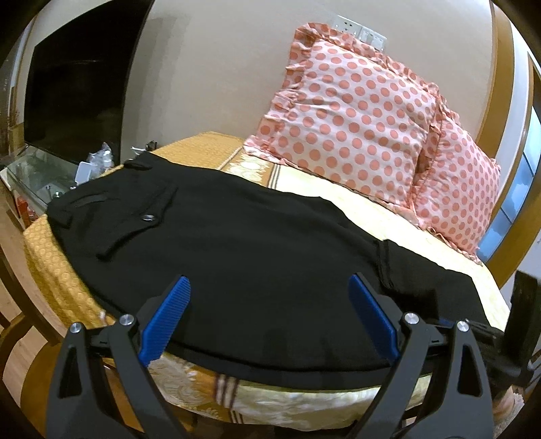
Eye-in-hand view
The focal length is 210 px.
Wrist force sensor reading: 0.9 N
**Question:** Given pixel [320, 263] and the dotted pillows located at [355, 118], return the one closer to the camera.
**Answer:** Pixel [320, 263]

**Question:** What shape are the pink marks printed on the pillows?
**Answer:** round dots

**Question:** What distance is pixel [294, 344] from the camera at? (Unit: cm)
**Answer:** Around 13.1 centimetres

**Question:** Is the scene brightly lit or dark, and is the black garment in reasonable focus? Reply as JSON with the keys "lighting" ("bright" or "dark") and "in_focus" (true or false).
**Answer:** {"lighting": "bright", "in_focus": true}

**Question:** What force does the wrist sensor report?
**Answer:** 0.9 N

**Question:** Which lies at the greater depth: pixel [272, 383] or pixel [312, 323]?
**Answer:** Pixel [312, 323]

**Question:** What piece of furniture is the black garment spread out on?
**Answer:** a bed

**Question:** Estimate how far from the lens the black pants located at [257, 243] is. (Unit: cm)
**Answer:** Around 20.0 centimetres

